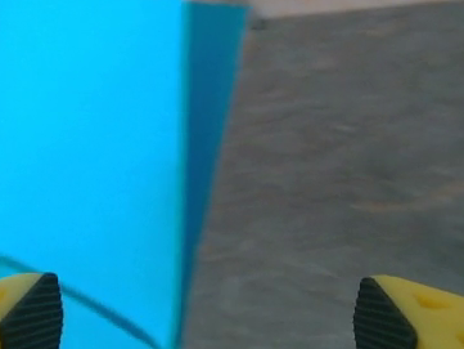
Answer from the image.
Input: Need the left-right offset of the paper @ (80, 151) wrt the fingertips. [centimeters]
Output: left by 3.8
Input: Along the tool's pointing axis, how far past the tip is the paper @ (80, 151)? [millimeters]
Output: 62
